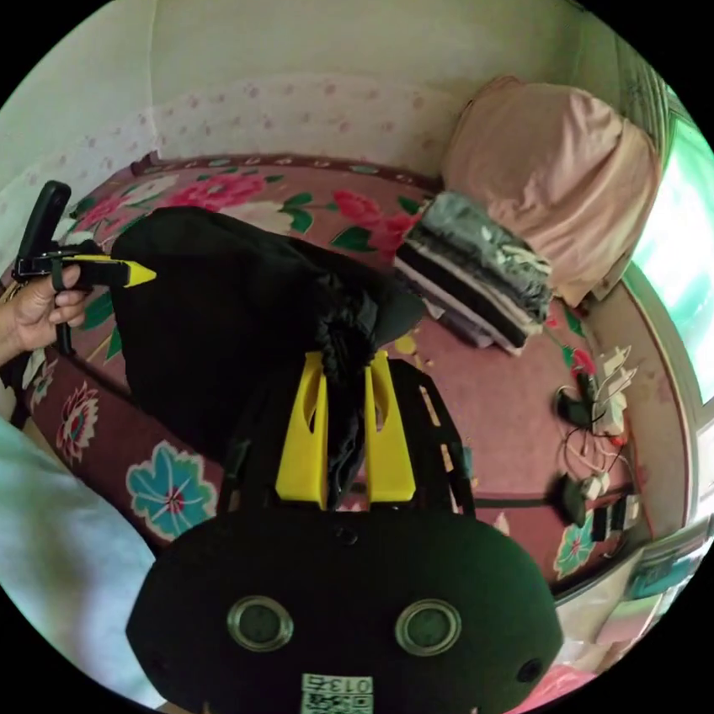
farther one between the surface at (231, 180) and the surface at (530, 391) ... the surface at (231, 180)
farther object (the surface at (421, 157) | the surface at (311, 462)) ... the surface at (421, 157)
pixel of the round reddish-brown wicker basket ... not in frame
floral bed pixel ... (485, 399)
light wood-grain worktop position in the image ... not found
